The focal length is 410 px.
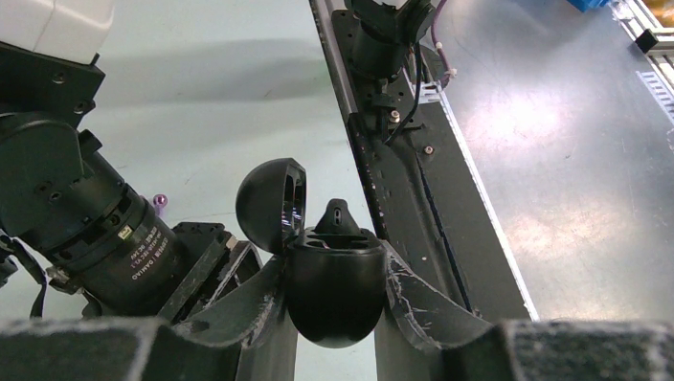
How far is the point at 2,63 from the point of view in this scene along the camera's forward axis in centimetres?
13.7

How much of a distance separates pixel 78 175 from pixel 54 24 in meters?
0.064

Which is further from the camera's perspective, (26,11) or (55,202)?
(55,202)

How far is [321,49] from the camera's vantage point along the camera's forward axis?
52.5cm

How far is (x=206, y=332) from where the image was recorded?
7.2 centimetres

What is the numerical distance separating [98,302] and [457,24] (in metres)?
0.560

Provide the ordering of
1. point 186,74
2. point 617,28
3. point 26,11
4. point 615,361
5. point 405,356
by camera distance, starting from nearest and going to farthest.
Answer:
point 615,361, point 405,356, point 26,11, point 186,74, point 617,28

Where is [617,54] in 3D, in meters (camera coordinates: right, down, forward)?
(0.432, -0.210, 0.624)

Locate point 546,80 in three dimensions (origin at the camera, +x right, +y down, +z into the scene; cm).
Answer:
(28.9, -15.1, 56.4)

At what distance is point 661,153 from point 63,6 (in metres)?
0.652

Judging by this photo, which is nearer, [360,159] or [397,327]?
[397,327]

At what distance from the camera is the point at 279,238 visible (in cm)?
10.6

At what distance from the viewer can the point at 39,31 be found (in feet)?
0.453

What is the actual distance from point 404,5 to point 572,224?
0.978ft

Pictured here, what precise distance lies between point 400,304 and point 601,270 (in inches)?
17.29

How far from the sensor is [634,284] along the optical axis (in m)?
0.428

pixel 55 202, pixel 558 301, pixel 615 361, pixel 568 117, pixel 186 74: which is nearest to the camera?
pixel 615 361

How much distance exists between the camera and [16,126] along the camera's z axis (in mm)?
144

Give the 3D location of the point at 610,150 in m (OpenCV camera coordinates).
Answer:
(0.351, -0.051, 0.519)

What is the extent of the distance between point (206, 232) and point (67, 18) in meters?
0.158

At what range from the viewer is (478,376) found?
4.1 centimetres

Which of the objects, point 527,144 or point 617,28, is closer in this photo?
point 527,144

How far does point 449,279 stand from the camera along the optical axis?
397 mm
